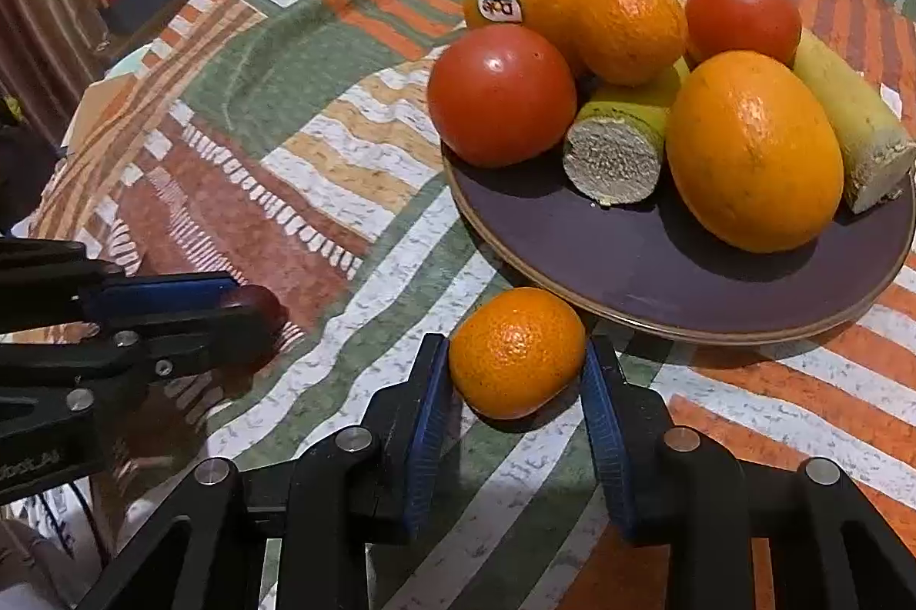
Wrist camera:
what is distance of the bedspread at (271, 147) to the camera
approximately 19.4 cm
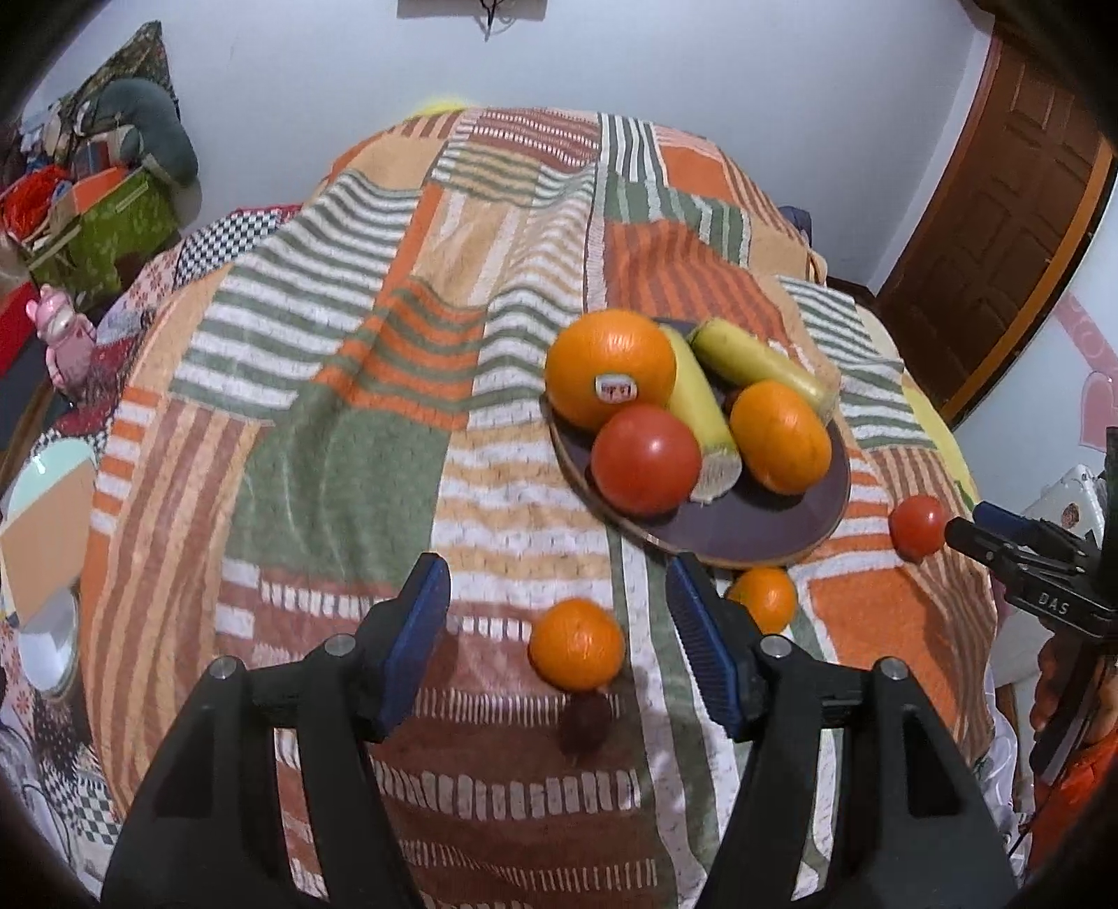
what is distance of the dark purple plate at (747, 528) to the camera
approximately 20.8 cm
